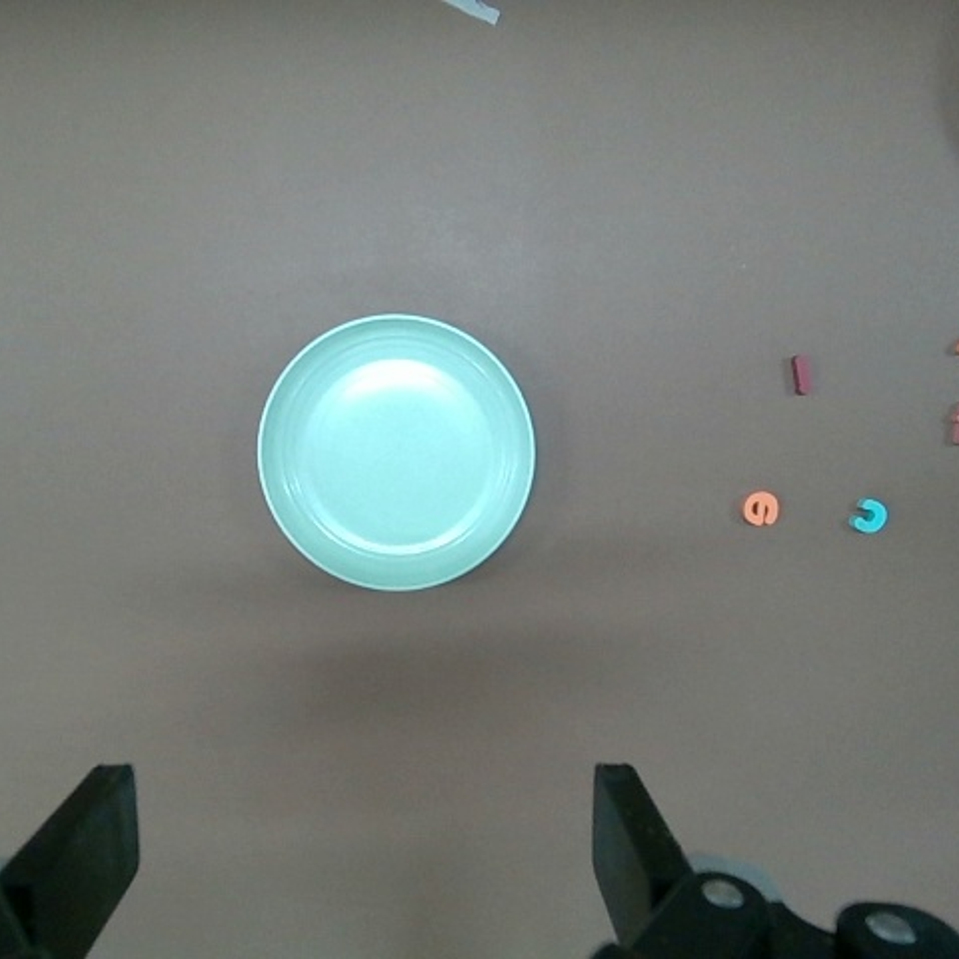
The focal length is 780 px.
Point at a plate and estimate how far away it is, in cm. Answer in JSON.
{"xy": [394, 428], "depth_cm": 57.3}
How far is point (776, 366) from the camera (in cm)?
56.4
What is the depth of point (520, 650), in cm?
59.4
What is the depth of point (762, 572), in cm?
58.2
